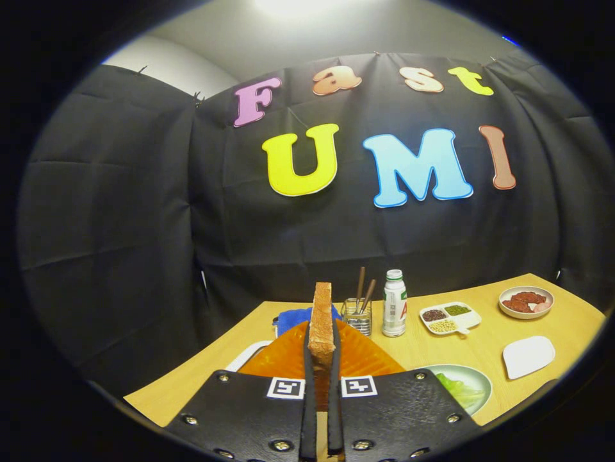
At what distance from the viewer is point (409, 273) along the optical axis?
64.7 centimetres

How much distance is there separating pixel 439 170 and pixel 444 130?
0.193 m

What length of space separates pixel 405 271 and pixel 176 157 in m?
1.164

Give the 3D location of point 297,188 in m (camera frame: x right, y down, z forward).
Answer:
(-0.037, -0.175, 0.747)

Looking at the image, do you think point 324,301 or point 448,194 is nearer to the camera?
point 324,301

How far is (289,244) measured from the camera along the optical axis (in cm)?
76.7

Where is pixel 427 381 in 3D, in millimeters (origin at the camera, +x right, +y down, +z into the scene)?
(45, 67, 50)

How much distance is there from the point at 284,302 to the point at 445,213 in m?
0.707

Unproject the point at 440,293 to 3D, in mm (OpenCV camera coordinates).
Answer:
(482, 260, 623)

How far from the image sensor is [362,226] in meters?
0.683

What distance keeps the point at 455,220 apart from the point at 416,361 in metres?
0.523

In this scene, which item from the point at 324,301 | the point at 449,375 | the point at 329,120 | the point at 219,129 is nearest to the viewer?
the point at 324,301

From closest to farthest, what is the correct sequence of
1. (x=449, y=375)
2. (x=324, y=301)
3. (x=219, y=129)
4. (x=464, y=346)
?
(x=324, y=301) < (x=449, y=375) < (x=464, y=346) < (x=219, y=129)

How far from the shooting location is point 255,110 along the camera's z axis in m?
0.807

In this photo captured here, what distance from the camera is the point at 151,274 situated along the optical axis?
0.693 metres

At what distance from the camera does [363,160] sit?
2.199 feet

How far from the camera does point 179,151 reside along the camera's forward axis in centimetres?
84.7

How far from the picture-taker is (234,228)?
83.5 centimetres

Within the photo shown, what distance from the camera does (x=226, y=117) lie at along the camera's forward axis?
853mm

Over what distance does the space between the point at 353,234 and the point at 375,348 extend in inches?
24.23

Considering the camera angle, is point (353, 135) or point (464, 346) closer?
point (464, 346)

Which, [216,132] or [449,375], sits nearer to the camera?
[449,375]

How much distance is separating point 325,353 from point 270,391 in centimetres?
4.7
